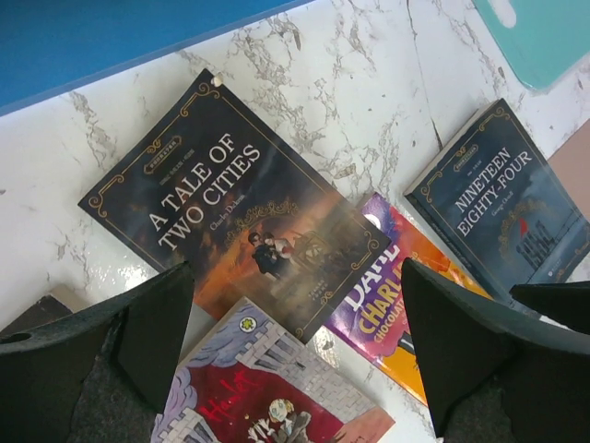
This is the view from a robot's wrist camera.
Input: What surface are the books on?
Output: The books are on a white surface with a grey and brown marble pattern.
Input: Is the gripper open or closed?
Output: Open
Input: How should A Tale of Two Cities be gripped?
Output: Gently, without bending the cover
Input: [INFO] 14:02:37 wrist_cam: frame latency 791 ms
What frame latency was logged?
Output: The logged frame latency was 791 ms.
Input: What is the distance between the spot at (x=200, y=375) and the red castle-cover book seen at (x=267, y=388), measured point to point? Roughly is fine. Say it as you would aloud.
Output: six centimetres
